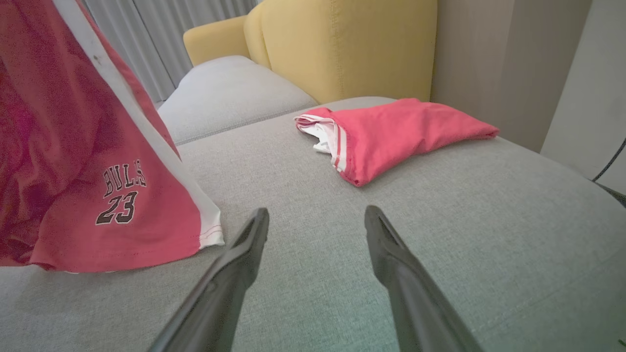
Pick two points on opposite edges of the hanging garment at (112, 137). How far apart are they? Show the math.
True size ≈ 17.7 cm
Edge pixels: (112, 48), (112, 271)
Apparent size = 271 - 48 = 223 px
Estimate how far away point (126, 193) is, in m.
0.214
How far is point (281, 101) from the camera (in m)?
0.675
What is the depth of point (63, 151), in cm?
19.6
